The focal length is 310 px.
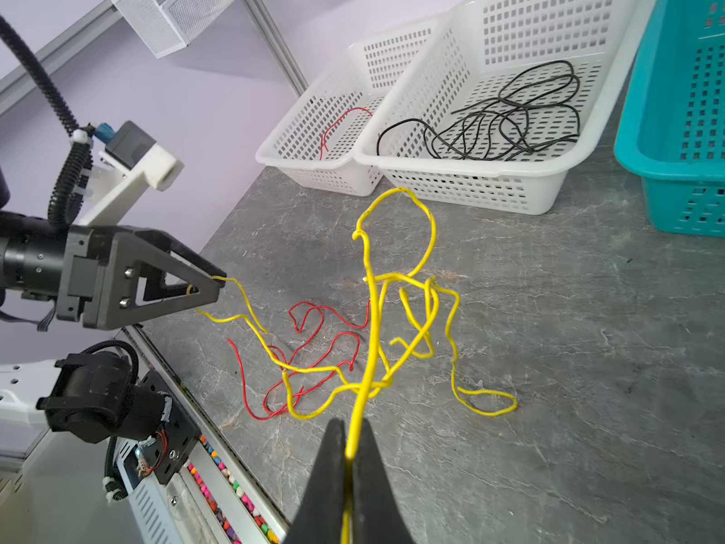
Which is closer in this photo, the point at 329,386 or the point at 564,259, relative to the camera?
the point at 564,259

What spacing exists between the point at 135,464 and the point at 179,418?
0.308ft

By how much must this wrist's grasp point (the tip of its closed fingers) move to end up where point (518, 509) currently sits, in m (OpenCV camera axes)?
(0.124, 0.122, 0.149)

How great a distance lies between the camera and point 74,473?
484mm

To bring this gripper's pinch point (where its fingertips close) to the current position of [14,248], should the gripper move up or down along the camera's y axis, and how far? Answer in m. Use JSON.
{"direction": "up", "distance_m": 0.063}

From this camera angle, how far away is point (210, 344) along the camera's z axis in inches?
19.81

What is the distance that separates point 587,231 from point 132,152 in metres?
0.43

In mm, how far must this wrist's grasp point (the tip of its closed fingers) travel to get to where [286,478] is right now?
297

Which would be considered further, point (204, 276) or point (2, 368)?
point (2, 368)

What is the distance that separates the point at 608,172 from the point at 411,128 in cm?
25.0

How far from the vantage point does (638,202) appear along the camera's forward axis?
0.32 meters

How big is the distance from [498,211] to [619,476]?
0.855 ft

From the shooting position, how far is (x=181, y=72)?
636 mm

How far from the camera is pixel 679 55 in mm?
358

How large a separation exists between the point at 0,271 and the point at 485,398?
0.40m

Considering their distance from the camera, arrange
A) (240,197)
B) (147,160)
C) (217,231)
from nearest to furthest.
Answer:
(147,160)
(217,231)
(240,197)

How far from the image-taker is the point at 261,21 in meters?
0.73

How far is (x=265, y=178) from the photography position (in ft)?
2.42

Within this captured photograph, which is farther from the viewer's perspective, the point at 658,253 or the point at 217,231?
the point at 217,231

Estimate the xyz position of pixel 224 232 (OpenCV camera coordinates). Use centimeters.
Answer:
(-32.1, -8.7, 68.8)

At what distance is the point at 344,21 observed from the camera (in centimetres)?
66.0

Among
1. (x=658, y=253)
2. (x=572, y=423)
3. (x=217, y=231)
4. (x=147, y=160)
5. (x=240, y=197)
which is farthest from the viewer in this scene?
(x=240, y=197)

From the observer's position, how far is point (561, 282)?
0.32 meters

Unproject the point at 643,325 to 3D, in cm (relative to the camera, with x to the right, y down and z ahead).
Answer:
(23.4, 4.2, 27.0)

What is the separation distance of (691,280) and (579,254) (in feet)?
0.26

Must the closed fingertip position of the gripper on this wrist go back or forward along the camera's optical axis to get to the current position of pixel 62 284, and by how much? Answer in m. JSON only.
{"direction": "forward", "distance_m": 0.104}

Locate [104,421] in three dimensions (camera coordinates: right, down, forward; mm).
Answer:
(-315, 171, 360)
